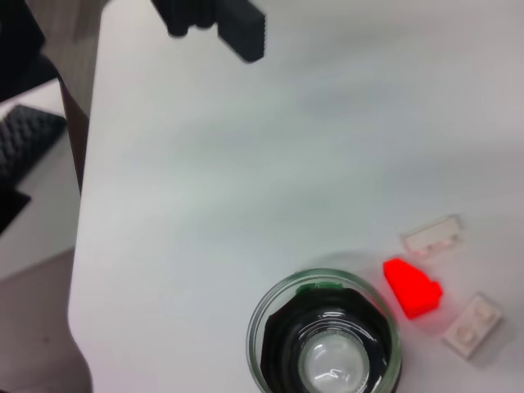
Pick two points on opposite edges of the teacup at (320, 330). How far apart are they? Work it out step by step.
Physical size ≈ 7.6 cm
Edge pixels: (248, 330), (398, 330)
Size in the image = 398 - 248 = 150 px
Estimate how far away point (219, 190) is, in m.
0.377
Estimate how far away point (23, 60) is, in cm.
73.6
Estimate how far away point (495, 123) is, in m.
0.345
